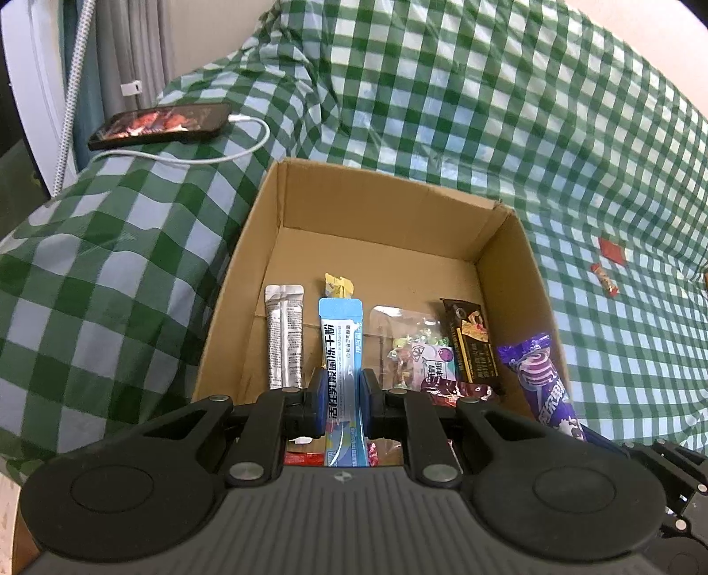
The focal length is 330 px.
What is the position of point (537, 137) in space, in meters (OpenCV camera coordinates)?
(0.367, -0.302, 0.498)

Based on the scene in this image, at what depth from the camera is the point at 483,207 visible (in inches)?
13.48

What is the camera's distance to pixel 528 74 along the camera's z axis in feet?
1.39

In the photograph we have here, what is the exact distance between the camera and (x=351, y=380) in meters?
0.15

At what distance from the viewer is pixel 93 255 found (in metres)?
0.18

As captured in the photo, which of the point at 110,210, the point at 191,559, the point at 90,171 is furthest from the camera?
the point at 90,171

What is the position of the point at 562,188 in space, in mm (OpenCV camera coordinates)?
(453, -224, 552)

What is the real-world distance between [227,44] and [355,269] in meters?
0.73

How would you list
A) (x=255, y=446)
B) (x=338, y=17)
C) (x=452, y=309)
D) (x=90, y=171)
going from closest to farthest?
(x=255, y=446), (x=90, y=171), (x=452, y=309), (x=338, y=17)

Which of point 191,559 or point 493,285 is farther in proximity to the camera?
point 493,285

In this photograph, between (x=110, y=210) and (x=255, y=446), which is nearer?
(x=255, y=446)

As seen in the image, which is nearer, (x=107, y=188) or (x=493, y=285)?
(x=107, y=188)

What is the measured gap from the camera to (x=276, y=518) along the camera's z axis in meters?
0.05

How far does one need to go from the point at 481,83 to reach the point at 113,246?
594mm

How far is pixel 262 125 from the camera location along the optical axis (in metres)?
0.35

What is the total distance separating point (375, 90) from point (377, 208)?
0.30 metres

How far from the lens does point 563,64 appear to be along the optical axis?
0.39m

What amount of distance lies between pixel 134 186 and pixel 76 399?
6.75 inches

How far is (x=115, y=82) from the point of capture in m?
0.45

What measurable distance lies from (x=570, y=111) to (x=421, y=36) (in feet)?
1.03

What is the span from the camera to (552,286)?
45.6cm

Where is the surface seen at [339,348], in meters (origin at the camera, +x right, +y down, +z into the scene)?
(-0.003, 0.026, 0.160)

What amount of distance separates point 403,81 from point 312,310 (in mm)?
438
